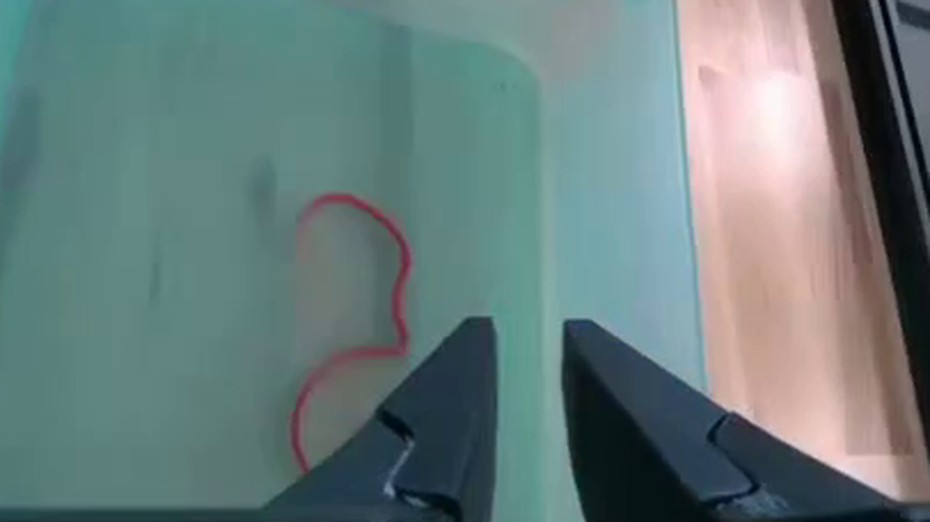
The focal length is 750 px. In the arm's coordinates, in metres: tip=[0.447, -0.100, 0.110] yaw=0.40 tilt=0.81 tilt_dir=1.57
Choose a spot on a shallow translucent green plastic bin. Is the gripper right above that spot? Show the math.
Shallow translucent green plastic bin: at (241, 19)
Going straight down, the gripper lands at: (352, 436)
Offset right in the image ≈ -0.044 m
Offset up in the image ≈ 0.126 m
Image right, in the arm's axes = (cos(yaw), sin(yaw)) = (cos(0.40), sin(0.40)) = (0.921, 0.389)
Image up, in the arm's axes = (-sin(yaw), cos(yaw)) = (-0.389, 0.921)
Move = offset right * image right + offset up * image up = -0.044 * (0.921, 0.389) + 0.126 * (-0.389, 0.921) = (-0.090, 0.099) m
Goal = tip + move = (0.447, -0.100) + (-0.090, 0.099) = (0.357, -0.001) m
Distance to move = sqrt((-0.090)^2 + 0.099^2) = 0.134 m
Lined up (within 0.02 m)? 0.134 >= 0.02, so no
